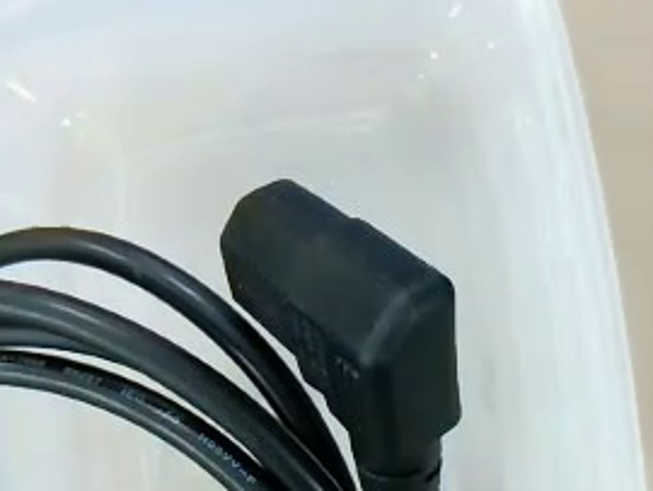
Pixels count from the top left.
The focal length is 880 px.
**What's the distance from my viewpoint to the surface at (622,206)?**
34.1 cm.

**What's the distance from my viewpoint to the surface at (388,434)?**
11.5 cm.

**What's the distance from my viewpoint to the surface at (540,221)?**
25.1 cm.

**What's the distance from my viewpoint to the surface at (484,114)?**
33.4 cm.

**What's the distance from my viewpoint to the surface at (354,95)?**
35.2 cm.

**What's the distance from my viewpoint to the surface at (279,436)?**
13.0 cm.

